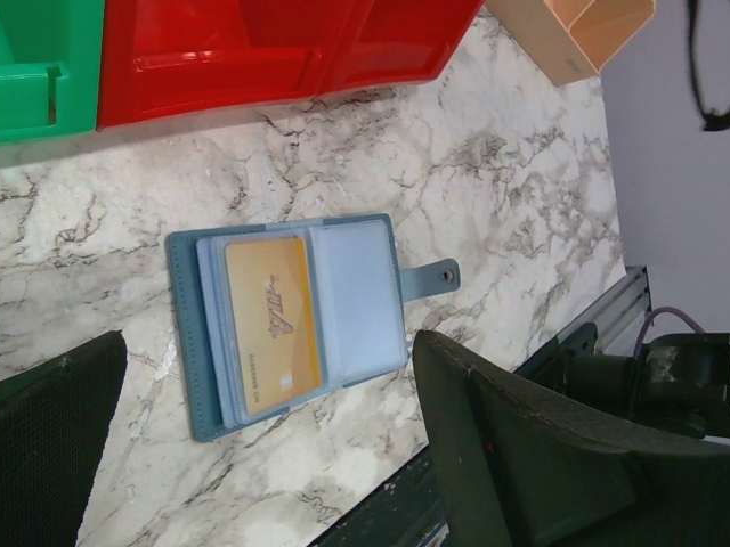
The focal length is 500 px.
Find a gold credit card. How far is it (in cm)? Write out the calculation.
Location: (266, 262)
Edge pixels: (265, 240), (283, 402)
Span in pixels = sqrt((283 - 265)^2 + (402 - 240)^2) = 163 px
True span ≈ 8.6 cm
Depth = focal length * true span / span in pixels = 500 * 8.6 / 163 = 26.4 cm
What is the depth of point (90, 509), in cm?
20.9
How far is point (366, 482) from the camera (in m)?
0.32
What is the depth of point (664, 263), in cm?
67.8
